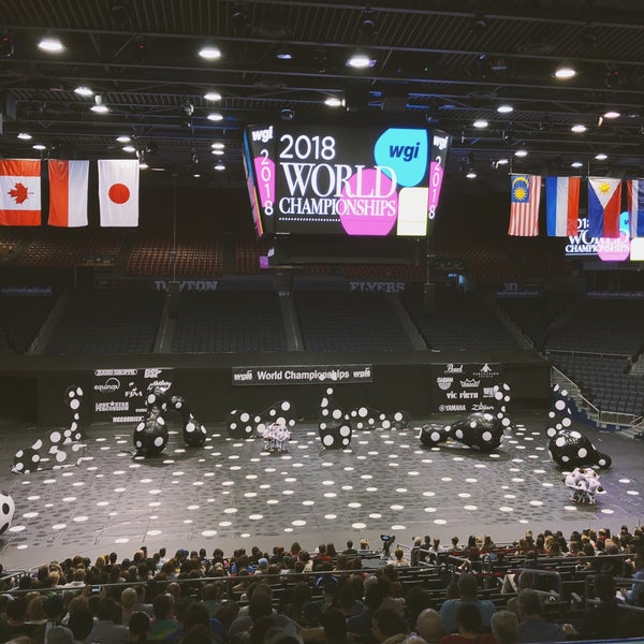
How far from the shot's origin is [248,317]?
90.7 ft

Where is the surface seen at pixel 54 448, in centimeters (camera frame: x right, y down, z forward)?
(-782, 368, 1812)

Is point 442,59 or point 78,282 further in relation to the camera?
point 78,282

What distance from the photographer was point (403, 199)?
11.0 metres

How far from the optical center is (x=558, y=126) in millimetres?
16172

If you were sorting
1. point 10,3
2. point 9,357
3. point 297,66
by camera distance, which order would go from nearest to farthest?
point 10,3
point 297,66
point 9,357

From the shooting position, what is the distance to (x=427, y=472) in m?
17.1

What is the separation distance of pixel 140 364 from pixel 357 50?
51.6 ft

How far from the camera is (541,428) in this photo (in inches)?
882

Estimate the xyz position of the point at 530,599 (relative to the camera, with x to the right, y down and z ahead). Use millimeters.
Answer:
(1644, 2185, 4887)

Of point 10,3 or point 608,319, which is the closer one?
point 10,3

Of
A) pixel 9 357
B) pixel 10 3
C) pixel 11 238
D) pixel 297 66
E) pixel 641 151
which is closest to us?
pixel 10 3

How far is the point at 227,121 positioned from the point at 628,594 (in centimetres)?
1306

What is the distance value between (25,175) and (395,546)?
11161 mm

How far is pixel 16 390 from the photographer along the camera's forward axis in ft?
75.8

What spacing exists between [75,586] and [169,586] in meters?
1.51

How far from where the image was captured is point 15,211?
1378 cm

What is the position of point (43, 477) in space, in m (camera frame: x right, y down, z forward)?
(-7.34, 4.09, 16.34)

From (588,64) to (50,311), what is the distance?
22.7 m

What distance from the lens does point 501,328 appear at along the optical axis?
28.5 meters

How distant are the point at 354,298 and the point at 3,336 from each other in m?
15.3

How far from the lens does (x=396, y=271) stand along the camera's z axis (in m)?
29.7

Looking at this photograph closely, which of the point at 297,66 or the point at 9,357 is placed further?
the point at 9,357
